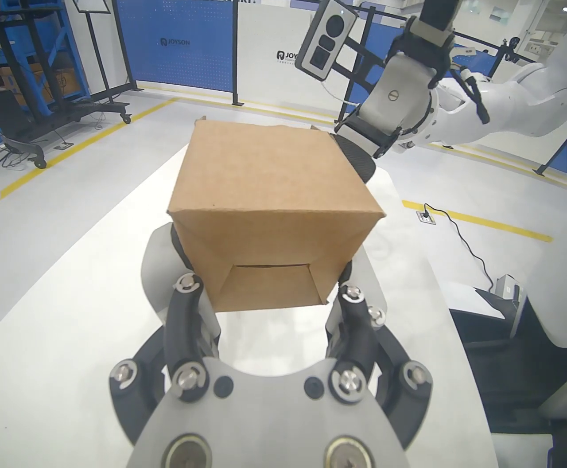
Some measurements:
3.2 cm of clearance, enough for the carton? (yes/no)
No.

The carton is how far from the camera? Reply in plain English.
It's 7.5 cm away.

